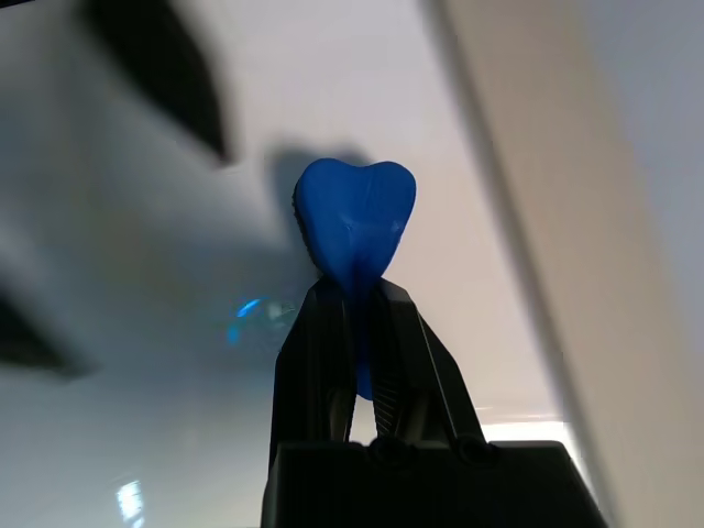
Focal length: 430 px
**Question:** How far is the spot at 329,358 away from the blue eraser at pixel 354,215 (meters)?
**Answer:** 0.056 m

**Question:** What's the depth to the blue eraser at pixel 354,215 (meters)?
**Answer:** 0.133 m

**Question:** Depth to the spot at 228,383, please. Answer in meters.
**Answer:** 0.166 m

